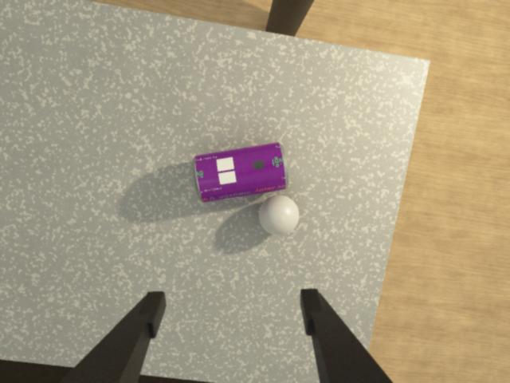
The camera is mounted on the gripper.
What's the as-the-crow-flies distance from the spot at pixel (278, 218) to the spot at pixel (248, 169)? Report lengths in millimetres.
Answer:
78mm
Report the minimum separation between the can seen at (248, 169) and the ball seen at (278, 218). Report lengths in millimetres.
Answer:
8mm
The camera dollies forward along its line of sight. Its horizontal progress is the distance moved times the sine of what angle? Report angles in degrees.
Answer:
9°
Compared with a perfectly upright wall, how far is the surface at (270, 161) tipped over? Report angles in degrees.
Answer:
71°
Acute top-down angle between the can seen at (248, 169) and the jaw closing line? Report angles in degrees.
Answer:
8°
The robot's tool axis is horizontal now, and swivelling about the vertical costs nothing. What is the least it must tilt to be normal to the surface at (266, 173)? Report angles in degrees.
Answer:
84°
